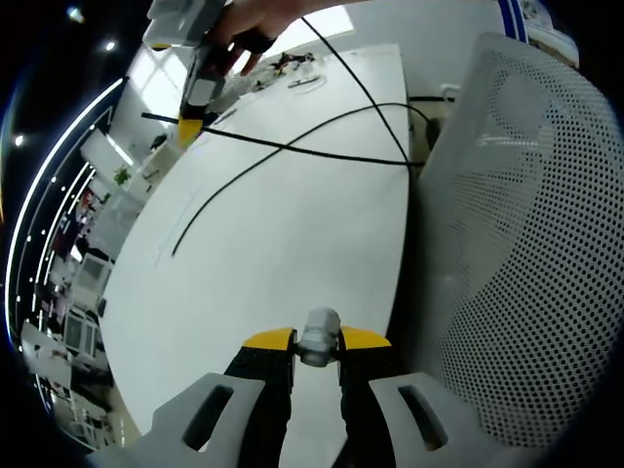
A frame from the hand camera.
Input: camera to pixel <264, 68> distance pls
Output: Close to 111 cm.
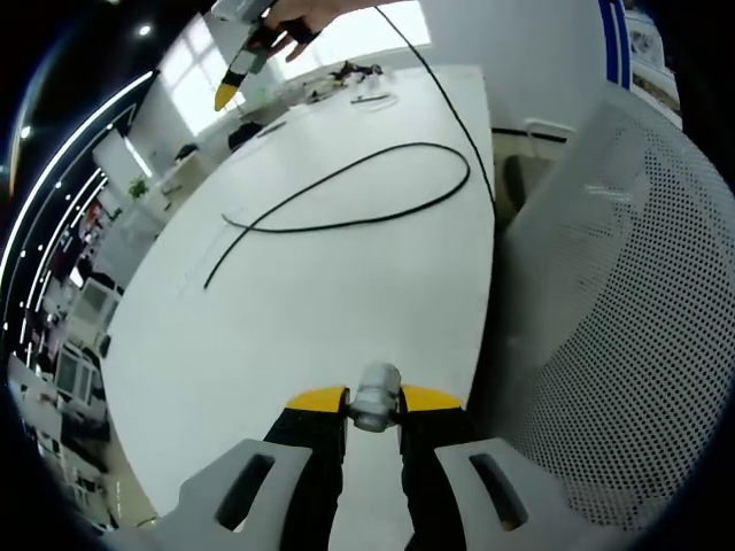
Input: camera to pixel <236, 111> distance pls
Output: Close to 229 cm.
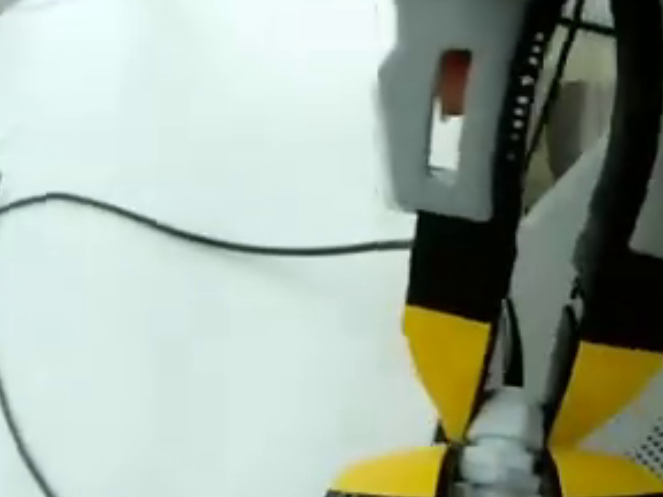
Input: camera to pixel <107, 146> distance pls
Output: Close to 45 cm.
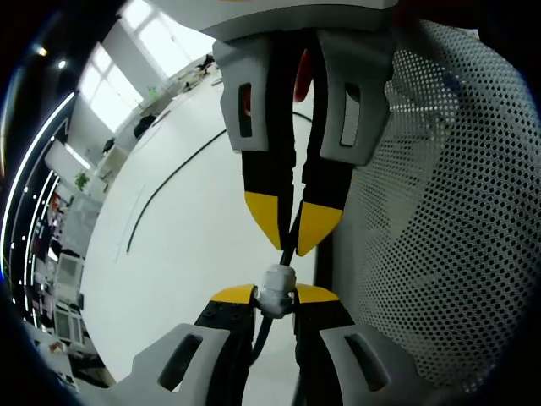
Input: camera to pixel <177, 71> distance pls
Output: Close to 173 cm.
